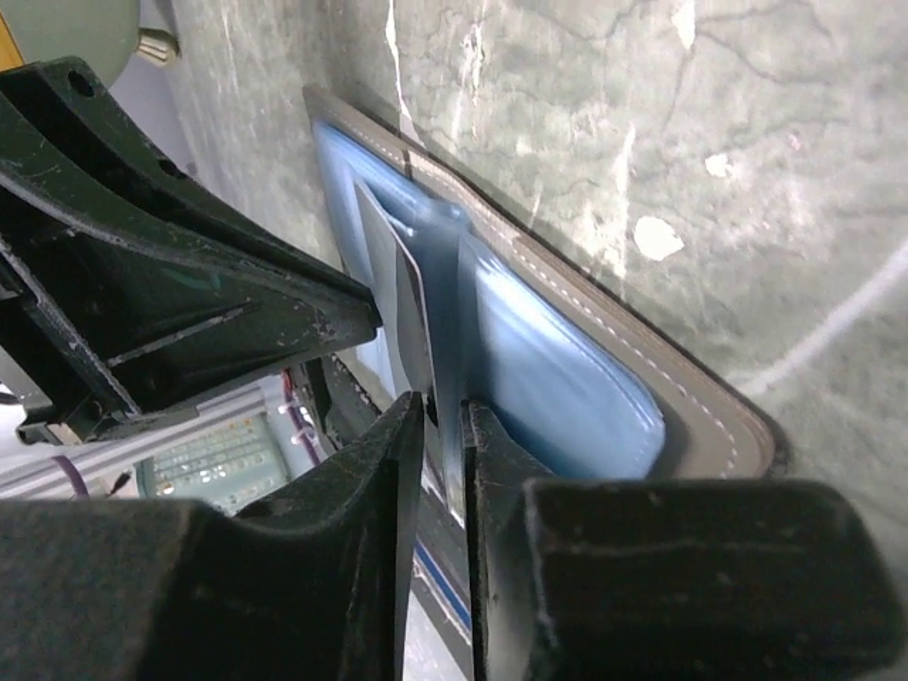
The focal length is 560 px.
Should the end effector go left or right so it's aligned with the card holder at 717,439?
Right.
